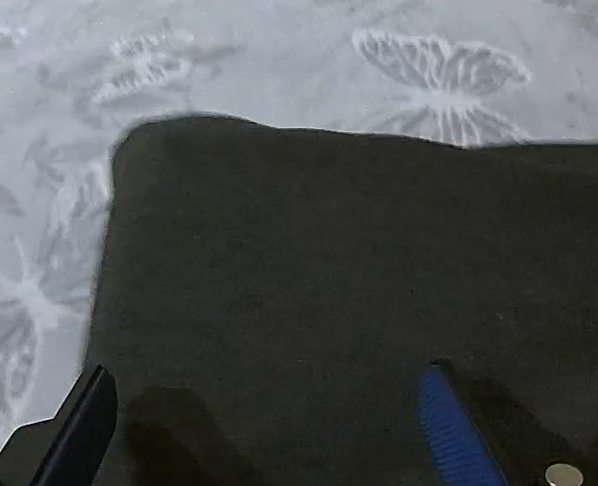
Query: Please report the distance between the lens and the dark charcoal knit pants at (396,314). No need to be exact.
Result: About 15 cm.
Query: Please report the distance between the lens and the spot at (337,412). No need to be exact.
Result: About 13 cm.
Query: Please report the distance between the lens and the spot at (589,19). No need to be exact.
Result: About 30 cm.
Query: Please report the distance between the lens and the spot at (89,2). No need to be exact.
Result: About 35 cm.
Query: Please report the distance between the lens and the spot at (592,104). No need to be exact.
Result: About 24 cm.
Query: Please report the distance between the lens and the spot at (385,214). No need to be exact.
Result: About 17 cm.
